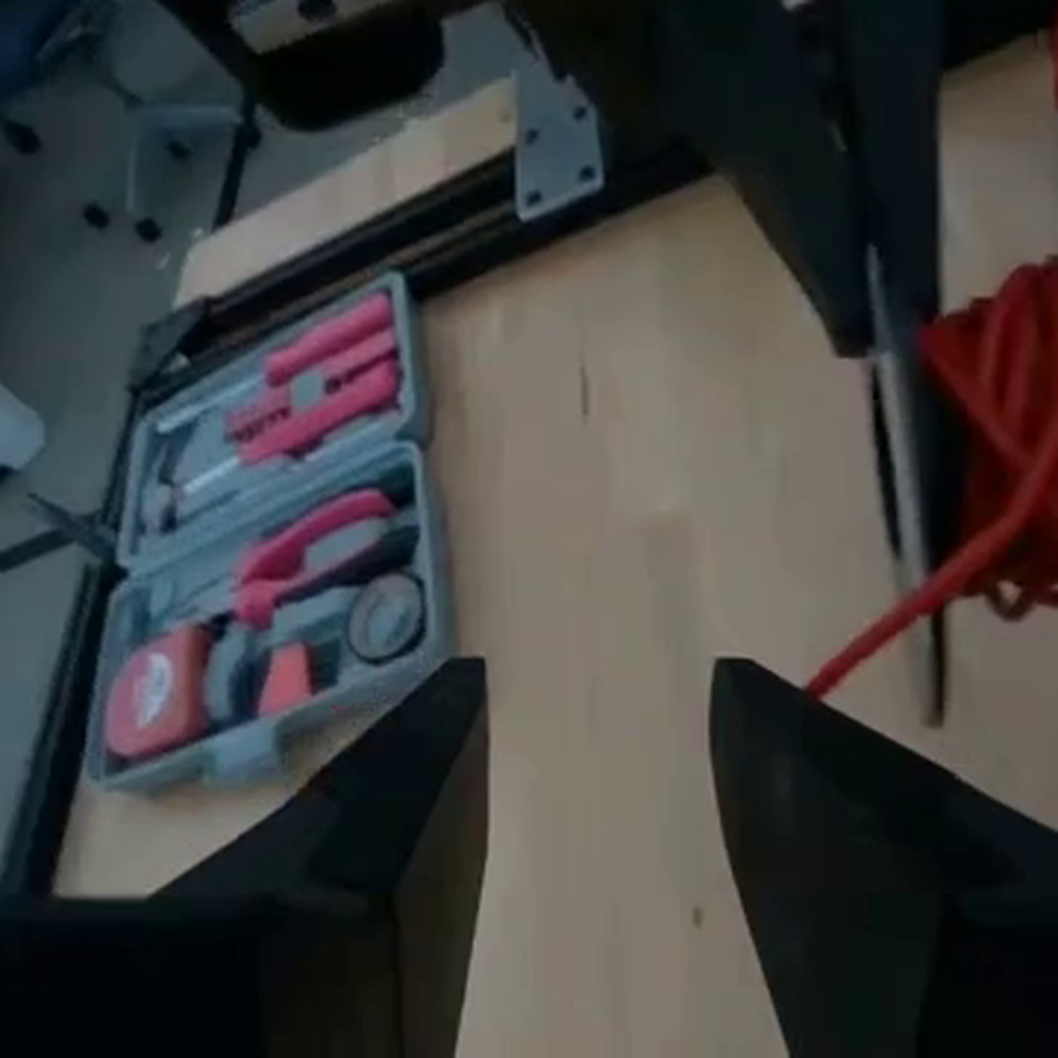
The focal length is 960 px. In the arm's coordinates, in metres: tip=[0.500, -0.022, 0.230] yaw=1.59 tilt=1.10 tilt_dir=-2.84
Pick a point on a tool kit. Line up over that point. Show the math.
Tool kit: at (280, 621)
Going straight down, the gripper lands at: (950, 1045)
Offset right in the image ≈ -0.244 m
Offset up in the image ≈ 0.196 m
Image right, in the arm's axes = (cos(yaw), sin(yaw)) = (cos(1.59), sin(1.59)) = (-0.019, 1.000)
Image up, in the arm's axes = (-sin(yaw), cos(yaw)) = (-1.000, -0.019)
Move = offset right × image right + offset up × image up = -0.244 × (-0.019, 1.000) + 0.196 × (-1.000, -0.019) = (-0.191, -0.248) m
Target = tip + move = (0.500, -0.022) + (-0.191, -0.248) = (0.309, -0.270) m
Length of the move = √((-0.191)² + (-0.248)²) = 0.313 m
Already lined up (within 0.02 m)? 0.313 ≥ 0.02, so no
